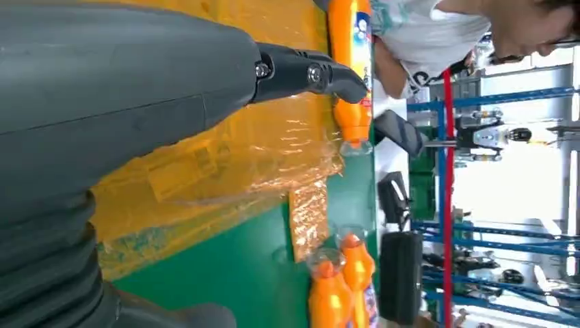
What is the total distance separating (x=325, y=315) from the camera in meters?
0.442

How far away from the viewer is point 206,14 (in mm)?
286

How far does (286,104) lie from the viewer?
0.414 metres

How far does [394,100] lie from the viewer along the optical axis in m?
0.979

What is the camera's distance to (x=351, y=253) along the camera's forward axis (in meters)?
0.539
